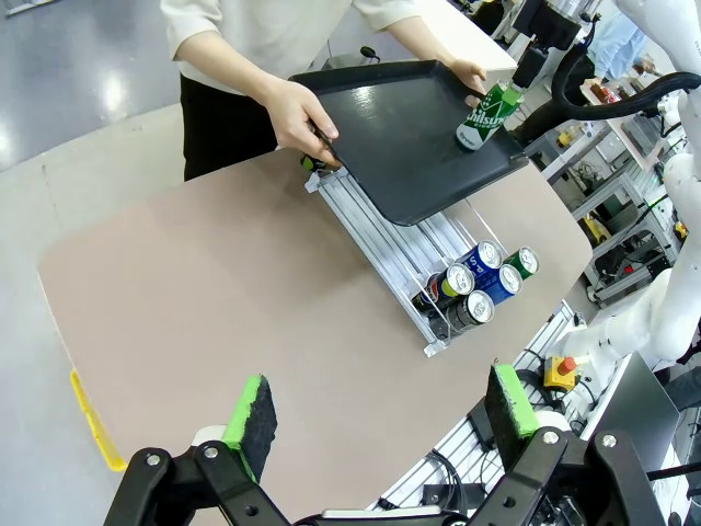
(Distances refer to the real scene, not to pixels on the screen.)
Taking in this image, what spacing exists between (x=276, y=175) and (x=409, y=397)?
1.472ft

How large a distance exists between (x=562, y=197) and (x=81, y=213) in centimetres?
293.7

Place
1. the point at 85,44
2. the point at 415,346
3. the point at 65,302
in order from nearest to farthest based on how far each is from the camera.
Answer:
1. the point at 65,302
2. the point at 415,346
3. the point at 85,44

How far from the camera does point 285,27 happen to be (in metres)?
0.651

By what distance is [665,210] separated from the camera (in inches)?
70.80

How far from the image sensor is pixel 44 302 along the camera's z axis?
1.141 m

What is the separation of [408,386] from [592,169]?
3.209 meters

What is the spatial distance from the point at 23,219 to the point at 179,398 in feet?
4.510

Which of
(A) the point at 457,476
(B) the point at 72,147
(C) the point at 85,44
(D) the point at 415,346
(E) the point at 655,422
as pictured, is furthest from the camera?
(C) the point at 85,44

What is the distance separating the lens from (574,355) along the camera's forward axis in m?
0.928

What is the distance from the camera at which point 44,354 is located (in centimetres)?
107.4

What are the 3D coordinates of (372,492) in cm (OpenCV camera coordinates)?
(3.4, 33.5, 52.8)

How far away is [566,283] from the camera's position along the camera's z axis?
0.893 metres

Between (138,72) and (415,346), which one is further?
(138,72)

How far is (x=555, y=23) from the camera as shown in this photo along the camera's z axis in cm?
41.5

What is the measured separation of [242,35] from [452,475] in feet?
3.121

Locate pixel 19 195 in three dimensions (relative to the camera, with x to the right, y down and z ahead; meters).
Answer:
(-1.414, -0.310, 1.250)

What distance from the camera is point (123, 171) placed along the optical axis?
58.89 inches

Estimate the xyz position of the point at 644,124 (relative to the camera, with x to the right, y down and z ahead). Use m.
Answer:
(1.683, -0.822, 1.715)

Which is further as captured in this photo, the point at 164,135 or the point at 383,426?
the point at 164,135

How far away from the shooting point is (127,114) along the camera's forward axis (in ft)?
5.331

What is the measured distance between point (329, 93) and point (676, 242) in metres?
2.231
